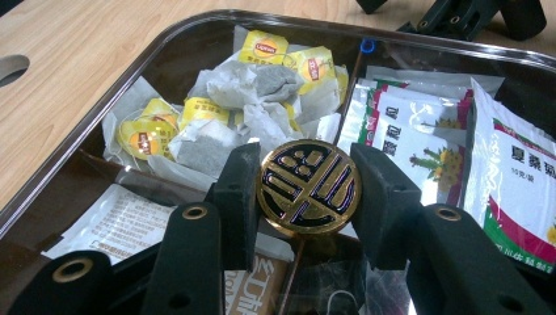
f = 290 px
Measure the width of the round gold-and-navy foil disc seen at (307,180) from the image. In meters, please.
It's about 0.028 m across.

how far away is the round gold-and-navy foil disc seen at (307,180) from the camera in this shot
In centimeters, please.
Around 7.8 cm.

